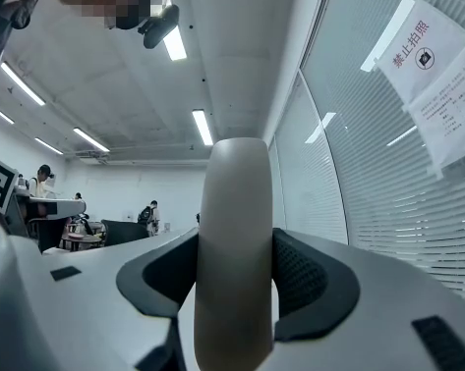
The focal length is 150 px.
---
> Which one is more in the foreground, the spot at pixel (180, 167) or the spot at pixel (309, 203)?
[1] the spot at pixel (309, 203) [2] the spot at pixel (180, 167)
1
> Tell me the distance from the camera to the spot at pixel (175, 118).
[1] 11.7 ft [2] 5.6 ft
1
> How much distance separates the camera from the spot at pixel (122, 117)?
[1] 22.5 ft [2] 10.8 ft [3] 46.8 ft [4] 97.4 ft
2
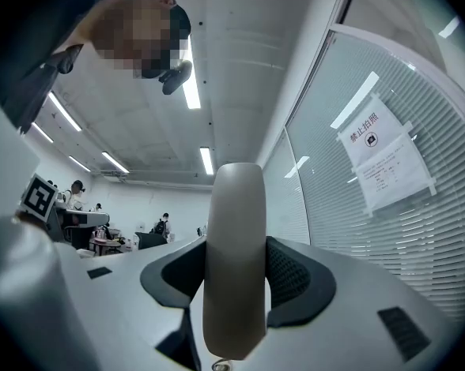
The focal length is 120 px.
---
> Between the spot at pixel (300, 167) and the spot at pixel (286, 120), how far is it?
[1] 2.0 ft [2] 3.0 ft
1
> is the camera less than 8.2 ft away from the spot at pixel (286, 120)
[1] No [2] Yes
2
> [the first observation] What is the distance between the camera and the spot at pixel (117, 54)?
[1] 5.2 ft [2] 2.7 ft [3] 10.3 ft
1
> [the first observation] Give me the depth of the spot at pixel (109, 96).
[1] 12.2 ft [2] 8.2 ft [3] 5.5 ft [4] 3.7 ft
2
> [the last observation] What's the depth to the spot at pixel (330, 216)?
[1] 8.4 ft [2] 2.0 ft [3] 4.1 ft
2
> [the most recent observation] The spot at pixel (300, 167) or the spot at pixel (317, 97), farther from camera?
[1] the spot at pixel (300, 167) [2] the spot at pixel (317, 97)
1
